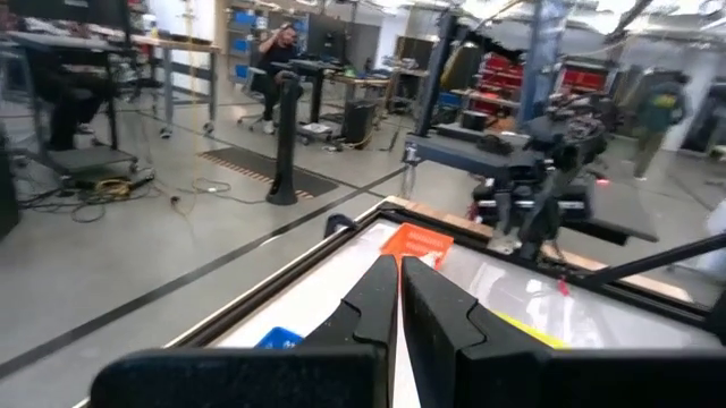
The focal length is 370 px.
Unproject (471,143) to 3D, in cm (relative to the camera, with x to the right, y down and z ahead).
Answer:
(38.6, -23.8, 135.0)

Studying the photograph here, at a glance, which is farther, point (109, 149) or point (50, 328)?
point (109, 149)

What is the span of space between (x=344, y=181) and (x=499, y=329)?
3.79 m

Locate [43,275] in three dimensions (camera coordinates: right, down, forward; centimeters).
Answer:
(-160.9, 33.9, 181.2)

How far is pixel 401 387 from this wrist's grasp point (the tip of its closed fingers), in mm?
426

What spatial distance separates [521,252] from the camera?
2.780ft

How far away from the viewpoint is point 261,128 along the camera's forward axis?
5054mm

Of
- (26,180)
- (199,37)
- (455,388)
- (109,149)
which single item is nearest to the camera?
(455,388)

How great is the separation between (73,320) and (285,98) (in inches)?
76.29

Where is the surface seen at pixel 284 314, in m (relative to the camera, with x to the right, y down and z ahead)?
(-0.128, 0.166, 0.571)

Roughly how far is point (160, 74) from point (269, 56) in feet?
4.13

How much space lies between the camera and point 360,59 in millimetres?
4866

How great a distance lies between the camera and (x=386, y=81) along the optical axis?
5.00m

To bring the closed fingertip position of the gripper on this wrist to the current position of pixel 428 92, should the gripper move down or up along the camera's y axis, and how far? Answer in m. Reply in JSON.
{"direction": "up", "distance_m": 0.419}

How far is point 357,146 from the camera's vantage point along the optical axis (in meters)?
5.26

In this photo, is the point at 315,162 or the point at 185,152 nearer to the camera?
the point at 185,152

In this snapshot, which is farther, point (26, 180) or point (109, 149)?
point (109, 149)

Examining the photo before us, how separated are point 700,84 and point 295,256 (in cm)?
489.7

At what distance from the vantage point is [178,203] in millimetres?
2776

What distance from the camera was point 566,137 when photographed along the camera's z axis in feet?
2.05

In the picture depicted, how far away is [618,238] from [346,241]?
800 millimetres

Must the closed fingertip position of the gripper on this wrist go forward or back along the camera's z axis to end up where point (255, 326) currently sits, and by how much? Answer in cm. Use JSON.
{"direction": "forward", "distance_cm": 42.7}

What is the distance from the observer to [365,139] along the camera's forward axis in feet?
17.23

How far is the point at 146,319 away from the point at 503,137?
5.678 ft

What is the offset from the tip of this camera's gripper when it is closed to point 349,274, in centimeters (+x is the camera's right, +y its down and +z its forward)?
(-4.1, 10.8, 59.0)

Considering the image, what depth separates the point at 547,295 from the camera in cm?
74.6

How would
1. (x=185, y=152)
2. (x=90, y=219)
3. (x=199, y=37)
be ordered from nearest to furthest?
(x=90, y=219), (x=185, y=152), (x=199, y=37)
